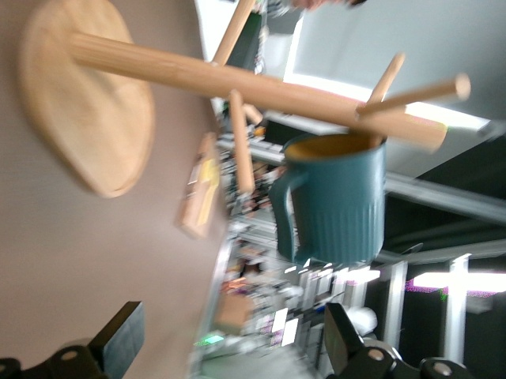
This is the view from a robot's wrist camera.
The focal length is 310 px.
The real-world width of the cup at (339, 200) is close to 86 millimeters.
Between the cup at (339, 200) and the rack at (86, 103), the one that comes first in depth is the cup.
